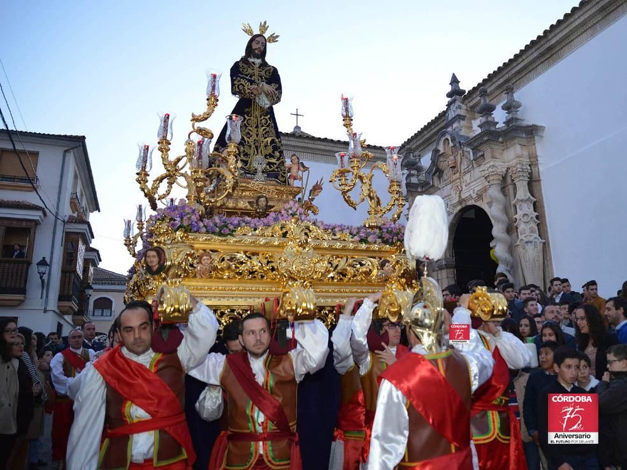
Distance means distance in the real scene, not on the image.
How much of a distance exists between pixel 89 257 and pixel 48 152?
6.95m

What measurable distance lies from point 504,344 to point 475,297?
53cm

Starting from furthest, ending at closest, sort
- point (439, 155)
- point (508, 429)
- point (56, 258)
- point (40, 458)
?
point (56, 258), point (439, 155), point (40, 458), point (508, 429)

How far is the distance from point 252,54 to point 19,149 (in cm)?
1375

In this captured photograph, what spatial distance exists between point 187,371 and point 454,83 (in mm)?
11153

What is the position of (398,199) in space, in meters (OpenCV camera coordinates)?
(0.99, -0.42, 5.45)

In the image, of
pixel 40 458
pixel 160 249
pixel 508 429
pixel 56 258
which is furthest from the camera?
pixel 56 258

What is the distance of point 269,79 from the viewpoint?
6.50m

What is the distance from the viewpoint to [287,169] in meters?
6.20

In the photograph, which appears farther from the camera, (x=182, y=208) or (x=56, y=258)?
(x=56, y=258)

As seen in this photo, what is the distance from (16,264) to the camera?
49.5ft

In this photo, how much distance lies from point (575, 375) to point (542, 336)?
956mm

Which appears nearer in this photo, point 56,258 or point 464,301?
point 464,301

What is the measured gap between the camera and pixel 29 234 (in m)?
15.7

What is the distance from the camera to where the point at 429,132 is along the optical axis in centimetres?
1340

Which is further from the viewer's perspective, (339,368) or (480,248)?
(480,248)

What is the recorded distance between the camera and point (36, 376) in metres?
4.60

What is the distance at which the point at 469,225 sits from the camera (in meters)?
12.1

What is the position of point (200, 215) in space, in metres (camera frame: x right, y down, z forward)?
(-1.07, -0.18, 4.44)

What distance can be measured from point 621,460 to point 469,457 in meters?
1.63

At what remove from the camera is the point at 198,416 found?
3.93 metres

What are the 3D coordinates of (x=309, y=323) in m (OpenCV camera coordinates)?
(-0.02, 0.56, 2.97)

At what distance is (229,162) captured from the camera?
4867 mm
